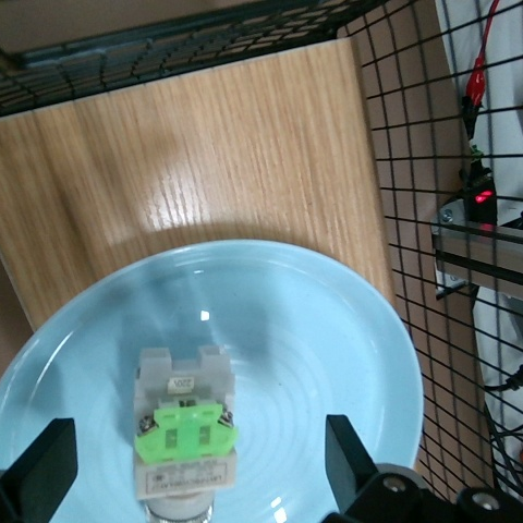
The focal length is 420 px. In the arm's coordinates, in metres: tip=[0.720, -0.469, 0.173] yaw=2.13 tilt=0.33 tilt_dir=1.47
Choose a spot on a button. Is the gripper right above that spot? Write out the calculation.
Button: at (186, 430)
Going straight down, the gripper lands at: (203, 425)
Offset right in the image ≈ -0.007 m
Offset up in the image ≈ 0.003 m
Image right, in the arm's axes = (cos(yaw), sin(yaw)) = (cos(2.13), sin(2.13)) = (-0.531, 0.848)
Image up, in the arm's axes = (-sin(yaw), cos(yaw)) = (-0.848, -0.531)
Move = offset right × image right + offset up × image up = -0.007 × (-0.531, 0.848) + 0.003 × (-0.848, -0.531) = (0.001, -0.008) m
Goal = tip + move = (0.720, -0.469) + (0.001, -0.008) = (0.721, -0.477) m
Distance to move = √(0.001² + (-0.008)²) = 0.008 m
Lined up (within 0.02 m)? 0.008 < 0.02, so yes
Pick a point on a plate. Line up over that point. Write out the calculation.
Plate: at (315, 337)
Going straight down, the gripper lands at: (203, 425)
Offset right in the image ≈ 0.055 m
Offset up in the image ≈ 0.021 m
Image right, in the arm's axes = (cos(yaw), sin(yaw)) = (cos(2.13), sin(2.13)) = (-0.531, 0.848)
Image up, in the arm's axes = (-sin(yaw), cos(yaw)) = (-0.848, -0.531)
Move = offset right × image right + offset up × image up = 0.055 × (-0.531, 0.848) + 0.021 × (-0.848, -0.531) = (-0.047, 0.035) m
Goal = tip + move = (0.720, -0.469) + (-0.047, 0.035) = (0.673, -0.434) m
Distance to move = √((-0.047)² + 0.035²) = 0.059 m
Lined up before moving (within 0.02 m)? 0.059 ≥ 0.02, so no
